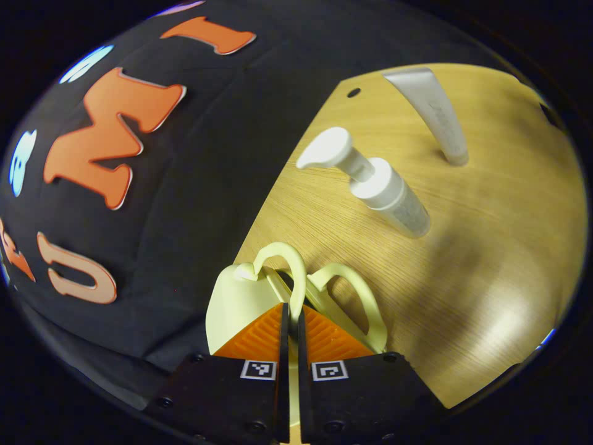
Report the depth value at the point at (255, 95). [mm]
The camera is 386 millimeters from the point at (255, 95).
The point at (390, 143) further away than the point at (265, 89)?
no
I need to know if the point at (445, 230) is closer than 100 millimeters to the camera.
no
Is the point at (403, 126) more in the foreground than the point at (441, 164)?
no
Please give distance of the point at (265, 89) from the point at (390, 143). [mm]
That's roughly 349 millimeters.
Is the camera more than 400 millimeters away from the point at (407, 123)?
no
